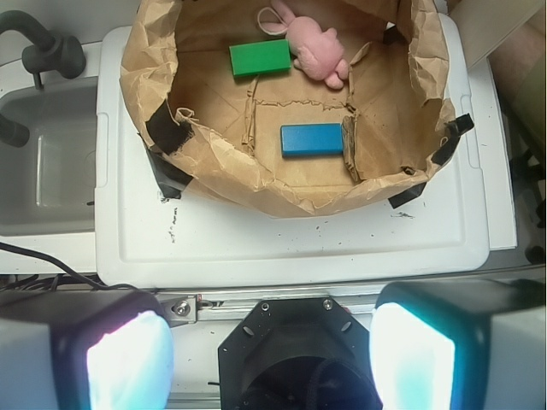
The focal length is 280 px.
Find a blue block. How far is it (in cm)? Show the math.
Pixel: (311, 139)
Endpoints: (281, 141), (342, 139)
Size in the image = √((342 - 281)² + (141 - 139)²) = 61 px
True size ≈ 6.2 cm
Distance = focal length · true size / size in the image = 280 · 6.2 / 61 = 28.5 cm
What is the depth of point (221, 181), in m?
0.184
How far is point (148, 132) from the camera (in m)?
0.187
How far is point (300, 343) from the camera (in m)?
0.225
